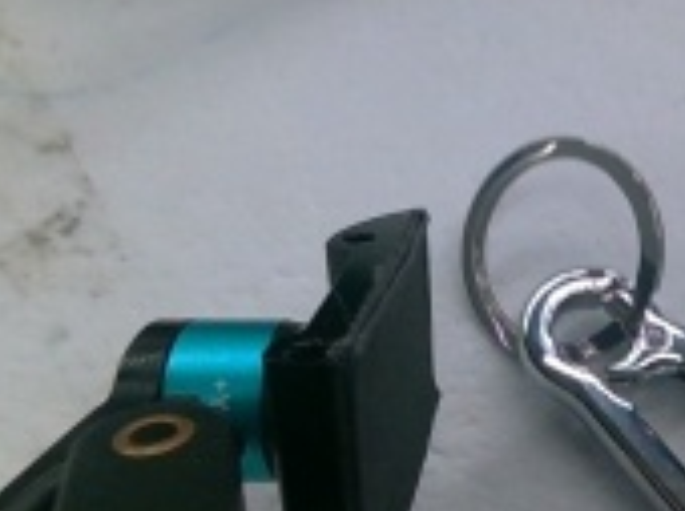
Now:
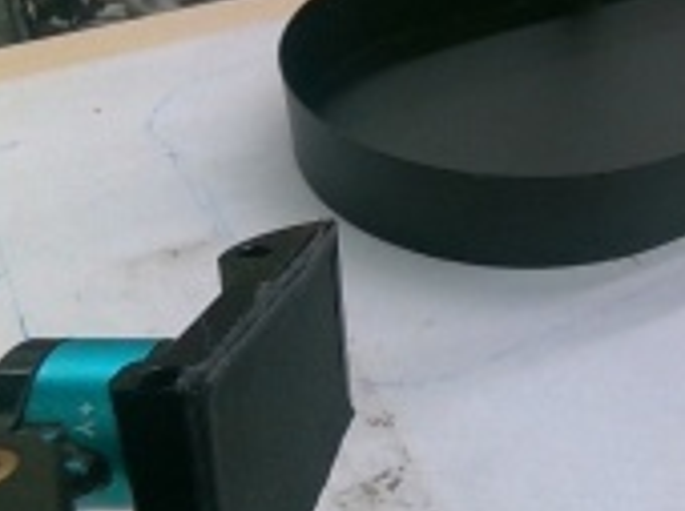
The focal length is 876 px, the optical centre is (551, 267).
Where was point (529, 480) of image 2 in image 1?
[252, 194]
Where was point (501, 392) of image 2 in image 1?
[219, 81]
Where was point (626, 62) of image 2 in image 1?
out of view
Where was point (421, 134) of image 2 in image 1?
out of view
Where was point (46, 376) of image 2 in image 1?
on the gripper
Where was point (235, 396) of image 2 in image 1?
on the gripper
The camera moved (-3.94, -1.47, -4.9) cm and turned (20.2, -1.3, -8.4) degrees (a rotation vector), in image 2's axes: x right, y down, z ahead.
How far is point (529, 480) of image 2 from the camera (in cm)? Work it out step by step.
In image 1: (252, 194)
Lens distortion: small
With the camera's turn undone = (252, 194) rotated by (-20.2, 1.3, 8.4) degrees = (258, 464)
Shift in x = 258 - 529 = -271 px
Pixels from centre = 258 - 551 = -293 px
Depth = (focal length × move right - pixels from centre × move ahead) / shift = (876 × (-3.94) - (-293) × (-4.9)) / (-271) = (-3451.44 - 1435.7) / (-271) = -4887.14 / (-271) = 18.0 cm
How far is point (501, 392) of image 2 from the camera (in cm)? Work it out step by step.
In image 1: (219, 81)
Lens distortion: small
With the camera's turn undone = (219, 81) rotated by (-20.2, 1.3, 8.4) degrees = (256, 349)
Shift in x = 256 - 501 = -245 px
Pixels from centre = 256 - 551 = -295 px
Depth = (focal length × move right - pixels from centre × move ahead) / shift = (876 × (-3.94) - (-295) × (-4.9)) / (-245) = (-3451.44 - 1445.5) / (-245) = -4896.94 / (-245) = 20.0 cm
